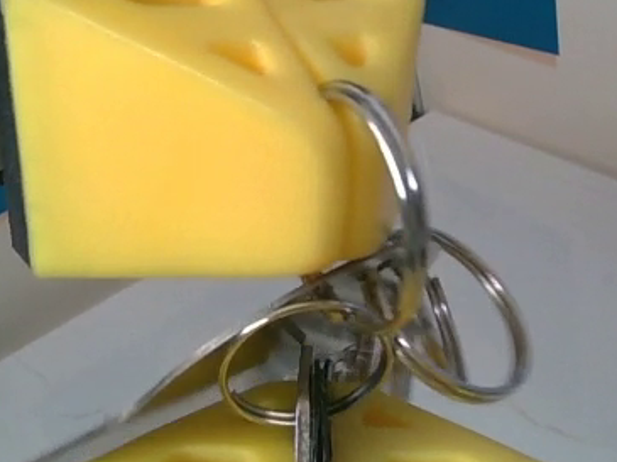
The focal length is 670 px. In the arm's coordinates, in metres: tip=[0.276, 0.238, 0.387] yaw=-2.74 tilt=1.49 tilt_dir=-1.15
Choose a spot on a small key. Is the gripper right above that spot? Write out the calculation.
Small key: pixel (313, 425)
Spot straight below the gripper: (318, 417)
Error right in the picture ≈ 0.003 m
Error up in the picture ≈ -0.015 m
Picture right, in the arm's axes = (cos(yaw), sin(yaw)) = (cos(-2.74), sin(-2.74)) = (-0.920, -0.391)
Picture up, in the arm's axes = (-sin(yaw), cos(yaw)) = (0.391, -0.920)
Move = error right × picture right + error up × picture up = 0.003 × (-0.920, -0.391) + (-0.015) × (0.391, -0.920) = (-0.009, 0.013) m
Goal = tip + move = (0.276, 0.238) + (-0.009, 0.013) = (0.267, 0.251) m
Distance to move = √((-0.009)² + 0.013²) = 0.016 m
Lined up (within 0.02 m)? 0.016 < 0.02, so yes
